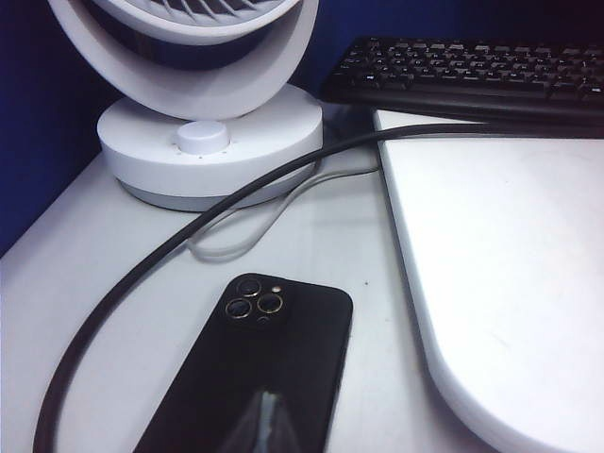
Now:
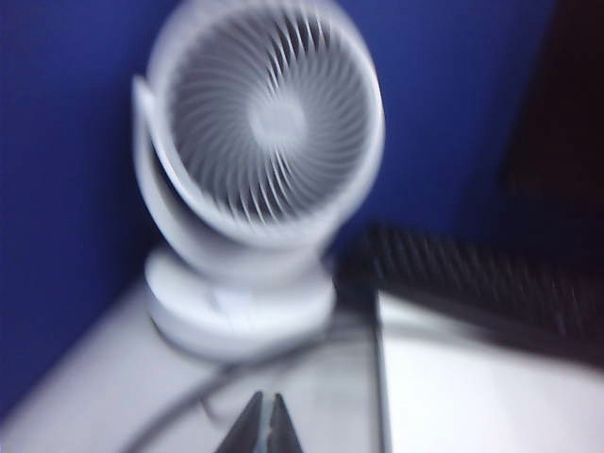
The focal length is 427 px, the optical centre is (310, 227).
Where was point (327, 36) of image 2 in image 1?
out of view
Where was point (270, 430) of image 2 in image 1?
on the gripper
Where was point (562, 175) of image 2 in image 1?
out of view
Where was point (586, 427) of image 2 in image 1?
out of view
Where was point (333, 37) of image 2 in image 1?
out of view
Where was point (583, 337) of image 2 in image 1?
out of view
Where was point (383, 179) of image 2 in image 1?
out of view
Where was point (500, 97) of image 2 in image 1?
out of view
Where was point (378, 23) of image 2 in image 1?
out of view
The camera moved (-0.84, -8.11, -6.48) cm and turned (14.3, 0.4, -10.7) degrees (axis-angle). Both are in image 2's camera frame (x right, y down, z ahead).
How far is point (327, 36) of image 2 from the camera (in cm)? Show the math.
Same point in image 1: out of view, so can't triangulate
Estimated depth ≈ 32.6 cm
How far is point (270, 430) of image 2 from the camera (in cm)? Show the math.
Same point in image 1: it moves with the camera, so can't triangulate
Estimated depth ≈ 8.1 cm
